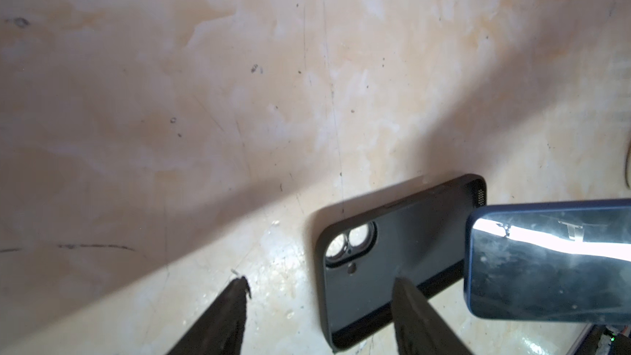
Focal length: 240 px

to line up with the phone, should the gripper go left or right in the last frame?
right
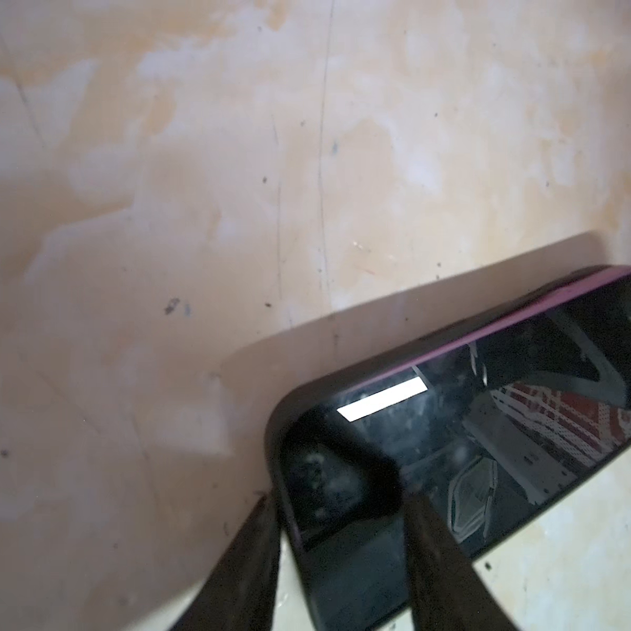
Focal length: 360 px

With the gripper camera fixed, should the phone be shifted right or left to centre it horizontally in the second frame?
left
